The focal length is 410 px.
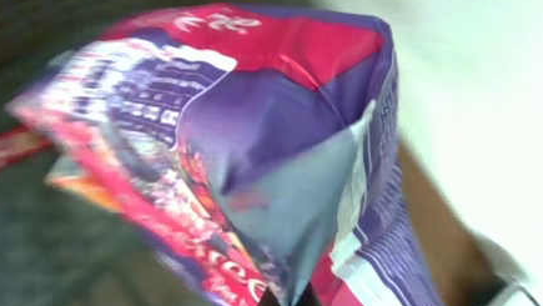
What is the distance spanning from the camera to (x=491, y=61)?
18.67 inches

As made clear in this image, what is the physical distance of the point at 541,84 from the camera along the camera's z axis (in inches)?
17.51

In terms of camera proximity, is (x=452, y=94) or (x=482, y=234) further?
(x=482, y=234)

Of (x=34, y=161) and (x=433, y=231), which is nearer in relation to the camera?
(x=34, y=161)

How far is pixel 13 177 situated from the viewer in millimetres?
413

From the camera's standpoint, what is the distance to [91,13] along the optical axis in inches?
17.70

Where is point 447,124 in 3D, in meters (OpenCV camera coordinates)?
(0.260, -0.042, 0.584)

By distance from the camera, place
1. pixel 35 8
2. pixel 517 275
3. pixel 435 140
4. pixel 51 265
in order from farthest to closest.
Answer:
pixel 517 275 > pixel 435 140 > pixel 51 265 > pixel 35 8

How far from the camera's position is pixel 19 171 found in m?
0.416

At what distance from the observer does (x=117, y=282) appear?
1.415 feet

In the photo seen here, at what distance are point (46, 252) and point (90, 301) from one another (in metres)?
0.066

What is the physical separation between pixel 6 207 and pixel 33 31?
0.175 metres

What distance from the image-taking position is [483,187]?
60.5 cm

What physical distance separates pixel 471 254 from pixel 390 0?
1.446 feet

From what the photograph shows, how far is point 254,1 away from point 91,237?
38.0 cm

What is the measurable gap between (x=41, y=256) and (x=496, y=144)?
1.854ft

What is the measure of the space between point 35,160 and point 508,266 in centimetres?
72.3

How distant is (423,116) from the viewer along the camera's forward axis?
60.9cm

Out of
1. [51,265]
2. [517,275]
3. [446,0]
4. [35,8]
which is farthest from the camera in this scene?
[517,275]

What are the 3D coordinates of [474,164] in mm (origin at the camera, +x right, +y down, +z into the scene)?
(305, 17, 590)

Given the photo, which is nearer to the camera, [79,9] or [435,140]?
[79,9]

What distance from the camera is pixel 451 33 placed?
49.1 cm

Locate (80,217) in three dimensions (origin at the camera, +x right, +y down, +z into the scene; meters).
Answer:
(-0.198, 0.068, 0.430)
